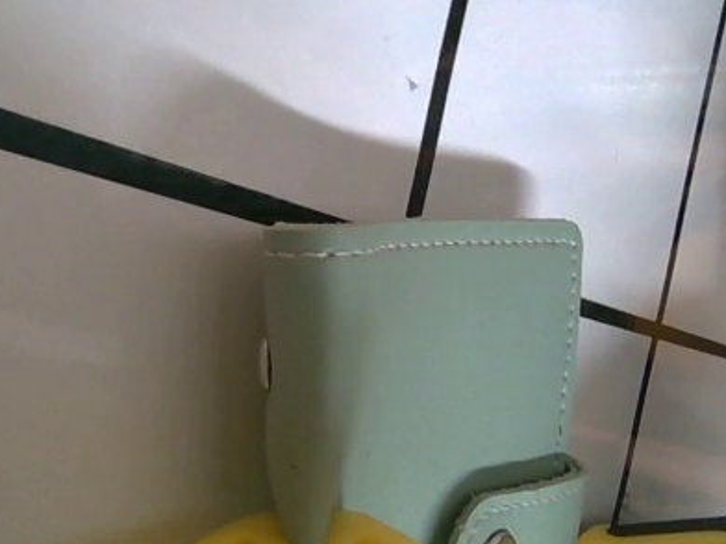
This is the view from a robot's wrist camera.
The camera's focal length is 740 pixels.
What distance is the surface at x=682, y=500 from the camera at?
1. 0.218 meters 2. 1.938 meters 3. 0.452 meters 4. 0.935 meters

1

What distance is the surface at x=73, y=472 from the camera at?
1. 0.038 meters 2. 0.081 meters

2

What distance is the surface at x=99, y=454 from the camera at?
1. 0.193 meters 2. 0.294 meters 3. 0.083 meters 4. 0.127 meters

3

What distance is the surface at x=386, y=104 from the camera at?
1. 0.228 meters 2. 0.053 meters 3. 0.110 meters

3

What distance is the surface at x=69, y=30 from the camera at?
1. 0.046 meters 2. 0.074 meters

2

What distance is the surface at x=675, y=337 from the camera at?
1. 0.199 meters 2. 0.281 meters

1

